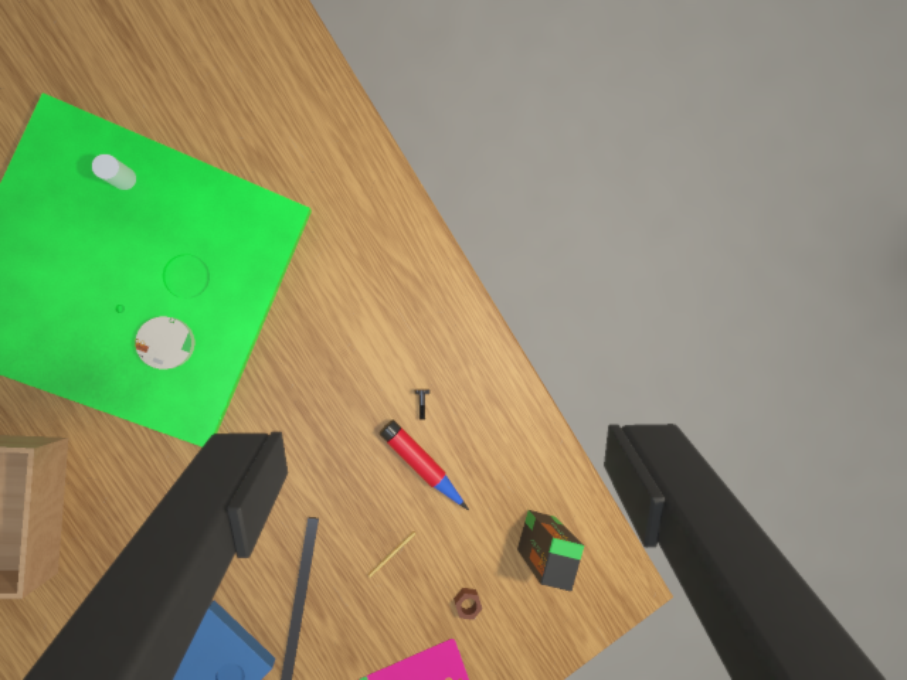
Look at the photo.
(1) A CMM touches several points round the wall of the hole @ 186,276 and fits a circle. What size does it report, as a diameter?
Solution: approximately 0.032 metres
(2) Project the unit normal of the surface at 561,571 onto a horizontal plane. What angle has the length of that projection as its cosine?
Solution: approximately 90 degrees
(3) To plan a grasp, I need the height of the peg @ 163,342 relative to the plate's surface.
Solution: approximately 0.007 metres
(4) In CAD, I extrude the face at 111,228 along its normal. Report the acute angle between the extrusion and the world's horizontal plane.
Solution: approximately 90 degrees
